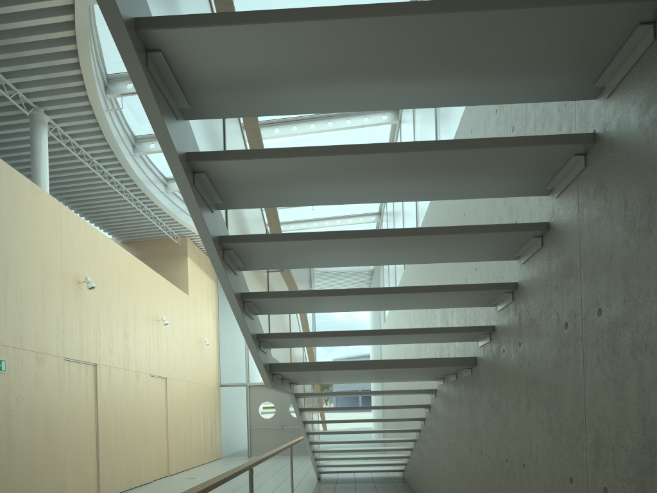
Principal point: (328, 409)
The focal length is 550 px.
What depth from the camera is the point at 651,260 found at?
1651 mm

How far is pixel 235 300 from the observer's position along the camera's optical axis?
2908 millimetres

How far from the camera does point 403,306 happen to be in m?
3.35

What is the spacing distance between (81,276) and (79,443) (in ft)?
7.76

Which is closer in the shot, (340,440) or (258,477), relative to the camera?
(340,440)

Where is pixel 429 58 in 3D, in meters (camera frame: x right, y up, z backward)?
(0.32, 1.12, -1.73)

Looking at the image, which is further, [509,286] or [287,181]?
[509,286]

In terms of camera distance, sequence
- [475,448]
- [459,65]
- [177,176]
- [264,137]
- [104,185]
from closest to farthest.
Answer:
1. [459,65]
2. [177,176]
3. [475,448]
4. [264,137]
5. [104,185]

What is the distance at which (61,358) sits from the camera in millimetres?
7158

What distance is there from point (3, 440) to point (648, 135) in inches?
249

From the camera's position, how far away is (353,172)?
7.17ft

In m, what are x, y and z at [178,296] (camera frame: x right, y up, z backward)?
(-3.36, 2.53, -12.23)

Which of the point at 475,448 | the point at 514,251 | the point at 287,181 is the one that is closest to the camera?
the point at 287,181

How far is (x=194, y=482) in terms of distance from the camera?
10.1 m

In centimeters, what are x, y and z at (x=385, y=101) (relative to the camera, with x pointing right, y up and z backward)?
(21, 111, -196)

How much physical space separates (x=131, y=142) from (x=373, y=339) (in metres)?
7.55

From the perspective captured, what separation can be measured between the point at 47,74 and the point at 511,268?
6349 mm

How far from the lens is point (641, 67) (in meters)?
1.67

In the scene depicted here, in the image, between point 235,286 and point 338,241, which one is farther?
point 235,286

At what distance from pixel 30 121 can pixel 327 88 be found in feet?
22.9

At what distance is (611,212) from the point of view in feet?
6.19

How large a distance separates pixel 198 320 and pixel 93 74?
7542 mm

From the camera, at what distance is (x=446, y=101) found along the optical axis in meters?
1.98
